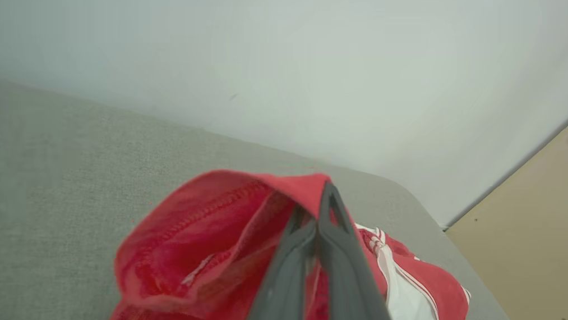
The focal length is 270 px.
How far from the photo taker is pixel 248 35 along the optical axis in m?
0.494

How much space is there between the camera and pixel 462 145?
87.5cm

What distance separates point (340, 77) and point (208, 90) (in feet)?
0.906

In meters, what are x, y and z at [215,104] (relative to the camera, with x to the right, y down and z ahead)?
(-0.131, -0.108, 0.553)

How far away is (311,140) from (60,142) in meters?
0.508

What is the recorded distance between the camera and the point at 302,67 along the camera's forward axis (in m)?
0.558

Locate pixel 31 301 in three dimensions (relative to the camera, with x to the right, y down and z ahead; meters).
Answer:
(-0.143, 0.079, 0.152)

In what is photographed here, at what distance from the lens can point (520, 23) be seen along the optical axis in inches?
24.53

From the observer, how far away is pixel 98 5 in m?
0.410

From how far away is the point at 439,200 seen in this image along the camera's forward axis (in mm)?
1045

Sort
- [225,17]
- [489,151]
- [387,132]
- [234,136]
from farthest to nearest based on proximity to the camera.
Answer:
[489,151]
[387,132]
[234,136]
[225,17]

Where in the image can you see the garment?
(190,262)

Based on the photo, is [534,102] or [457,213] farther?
[457,213]

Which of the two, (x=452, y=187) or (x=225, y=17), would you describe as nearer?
(x=225, y=17)

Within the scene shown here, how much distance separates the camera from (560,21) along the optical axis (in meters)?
0.646

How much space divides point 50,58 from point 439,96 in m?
0.820

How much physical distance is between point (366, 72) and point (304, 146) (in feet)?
0.744

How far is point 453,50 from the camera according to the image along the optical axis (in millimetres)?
631
